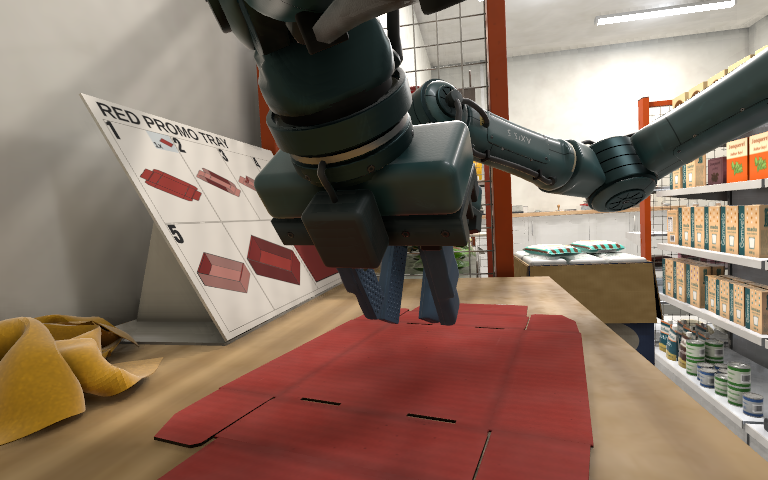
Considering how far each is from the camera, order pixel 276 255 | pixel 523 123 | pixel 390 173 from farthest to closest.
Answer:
pixel 523 123
pixel 276 255
pixel 390 173

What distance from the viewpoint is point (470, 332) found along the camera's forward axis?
41.8cm

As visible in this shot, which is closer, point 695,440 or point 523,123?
point 695,440

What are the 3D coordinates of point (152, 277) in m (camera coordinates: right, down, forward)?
(-0.292, 0.047, 0.530)

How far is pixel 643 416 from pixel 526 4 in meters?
4.370

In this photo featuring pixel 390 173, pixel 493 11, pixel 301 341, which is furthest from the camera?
pixel 493 11

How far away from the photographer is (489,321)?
1.498ft

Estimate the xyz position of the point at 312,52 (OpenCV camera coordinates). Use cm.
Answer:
(-2.0, -5.2, 11.6)

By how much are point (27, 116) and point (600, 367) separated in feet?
1.980

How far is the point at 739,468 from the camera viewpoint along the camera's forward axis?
18.9 centimetres

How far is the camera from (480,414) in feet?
0.812

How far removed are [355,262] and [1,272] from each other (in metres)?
0.423

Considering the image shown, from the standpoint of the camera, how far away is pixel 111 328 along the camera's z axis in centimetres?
40.4

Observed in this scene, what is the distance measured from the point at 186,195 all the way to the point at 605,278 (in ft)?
3.770

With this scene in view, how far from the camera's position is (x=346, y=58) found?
0.568 feet

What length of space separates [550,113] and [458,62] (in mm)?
1278

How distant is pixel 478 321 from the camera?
0.459 m

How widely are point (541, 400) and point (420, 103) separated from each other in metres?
0.287

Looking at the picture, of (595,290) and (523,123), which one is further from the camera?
(523,123)

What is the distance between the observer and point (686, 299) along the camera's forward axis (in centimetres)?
218.2

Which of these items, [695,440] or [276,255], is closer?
[695,440]

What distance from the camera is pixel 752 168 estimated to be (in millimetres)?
1671

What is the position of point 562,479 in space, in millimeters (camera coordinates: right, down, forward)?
(78, 105, 184)
